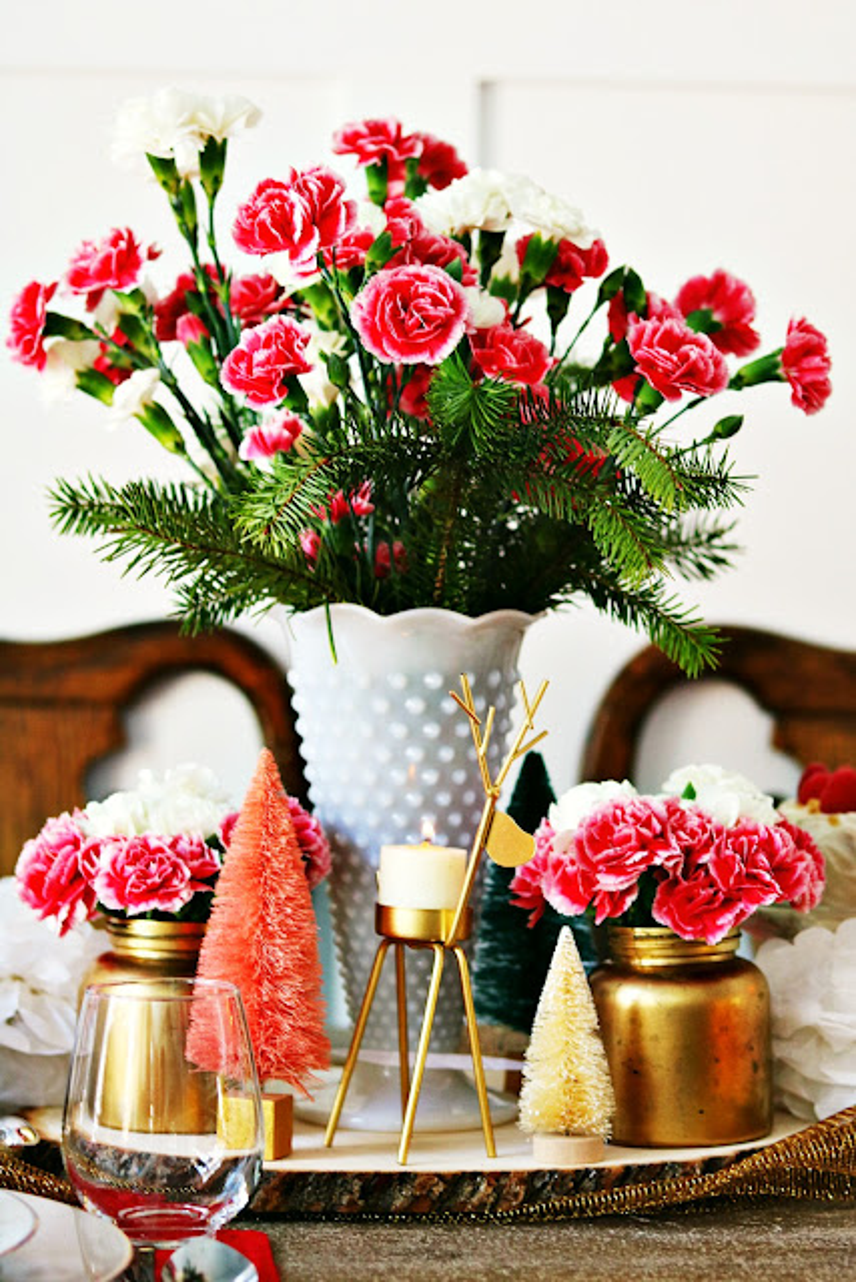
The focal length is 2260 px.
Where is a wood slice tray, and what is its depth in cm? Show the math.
Pixel: (442, 1168)
Edges: (45, 1168), (802, 1126)
Apparent size = sqrt((802 - 45)**2 + (1168 - 1126)**2) = 758 px
Actual size ~ 32.4 cm
Distance from the camera = focal length * actual size / apparent size = 2260 * 32.4 / 758 = 96.6 cm
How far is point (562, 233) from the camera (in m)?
1.055
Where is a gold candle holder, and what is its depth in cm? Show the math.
Pixel: (446, 936)
Edges: (401, 1164), (522, 684)
Apparent size = sqrt((522 - 401)**2 + (1164 - 684)**2) = 495 px
Actual size ~ 21.8 cm
Distance from the camera = focal length * actual size / apparent size = 2260 * 21.8 / 495 = 99.5 cm
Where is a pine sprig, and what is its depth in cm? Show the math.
Pixel: (183, 541)
Edges: (53, 491), (329, 597)
Apparent size = sqrt((329 - 53)**2 + (597 - 491)**2) = 296 px
Actual size ~ 13.7 cm
Distance from the camera = focal length * actual size / apparent size = 2260 * 13.7 / 296 = 104.6 cm
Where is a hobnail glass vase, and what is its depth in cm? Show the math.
Pixel: (393, 768)
Edges: (381, 1124), (405, 611)
Apparent size = sqrt((405 - 381)**2 + (1124 - 611)**2) = 514 px
Actual size ~ 24.1 cm
Distance from the camera = focal length * actual size / apparent size = 2260 * 24.1 / 514 = 106.0 cm
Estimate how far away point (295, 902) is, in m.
1.006
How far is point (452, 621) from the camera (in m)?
1.049
